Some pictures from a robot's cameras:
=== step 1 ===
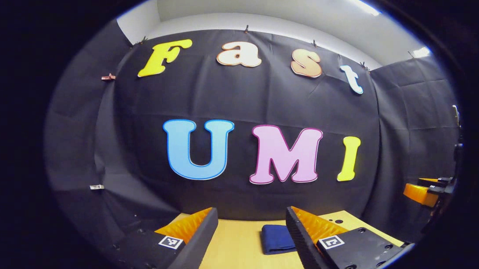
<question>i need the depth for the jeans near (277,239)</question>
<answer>Maybe 0.435 m.</answer>
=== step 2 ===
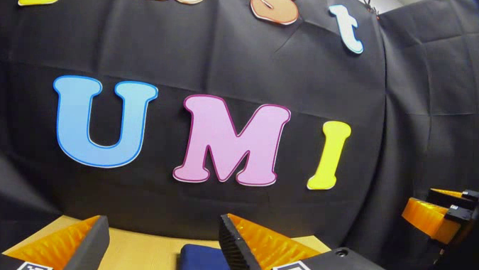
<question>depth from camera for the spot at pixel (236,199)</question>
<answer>It's 0.736 m away.</answer>
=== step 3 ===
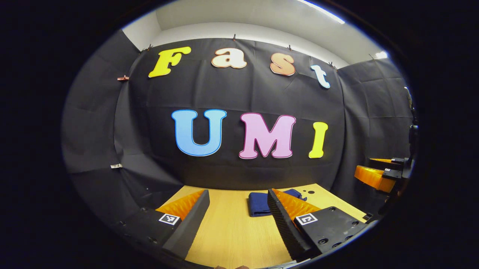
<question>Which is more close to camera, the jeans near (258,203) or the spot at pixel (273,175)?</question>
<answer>That's the jeans near (258,203).</answer>
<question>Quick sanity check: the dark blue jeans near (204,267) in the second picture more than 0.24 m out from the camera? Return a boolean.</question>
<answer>true</answer>
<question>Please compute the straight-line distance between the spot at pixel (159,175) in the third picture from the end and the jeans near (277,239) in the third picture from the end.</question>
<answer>About 0.661 m apart.</answer>
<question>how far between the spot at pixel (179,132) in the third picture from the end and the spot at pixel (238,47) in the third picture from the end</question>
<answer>Just about 0.611 m.</answer>
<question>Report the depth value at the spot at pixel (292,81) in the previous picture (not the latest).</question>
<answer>Estimated at 0.739 m.</answer>
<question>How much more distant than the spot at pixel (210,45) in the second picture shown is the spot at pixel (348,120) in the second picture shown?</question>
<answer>The spot at pixel (348,120) in the second picture shown is farther by 0.184 m.</answer>
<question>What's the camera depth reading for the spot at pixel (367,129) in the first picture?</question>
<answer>0.599 m, roughly.</answer>
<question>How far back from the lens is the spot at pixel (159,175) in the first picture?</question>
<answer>That's 0.595 m.</answer>
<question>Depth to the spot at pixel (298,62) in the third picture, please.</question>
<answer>Somewhere near 0.682 m.</answer>
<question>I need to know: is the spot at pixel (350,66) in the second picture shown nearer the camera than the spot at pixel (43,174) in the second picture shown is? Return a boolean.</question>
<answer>false</answer>
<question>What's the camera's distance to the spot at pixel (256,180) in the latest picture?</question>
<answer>The spot at pixel (256,180) in the latest picture sits about 0.743 m away.</answer>
